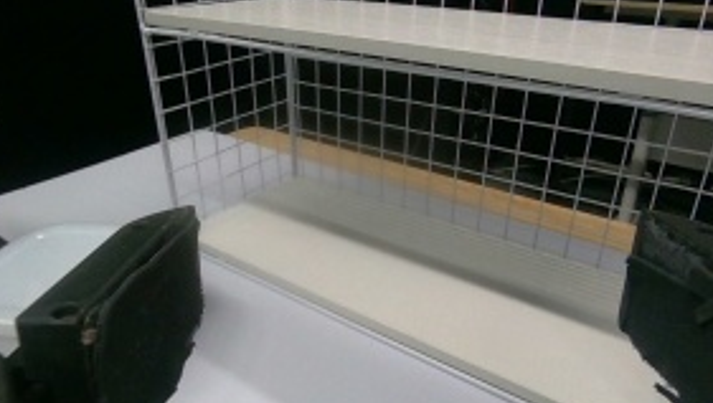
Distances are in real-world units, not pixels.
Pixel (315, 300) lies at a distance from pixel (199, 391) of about 10.7 centimetres.
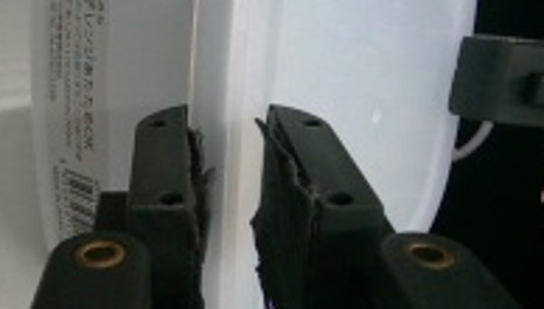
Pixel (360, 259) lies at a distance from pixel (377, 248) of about 0.6 centimetres.
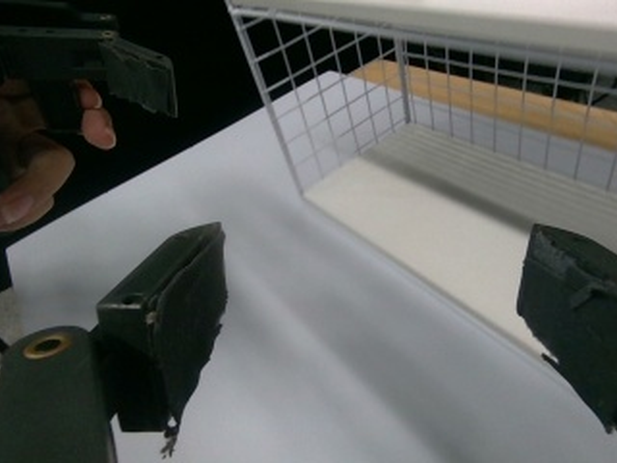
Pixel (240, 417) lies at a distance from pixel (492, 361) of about 16.8 centimetres.
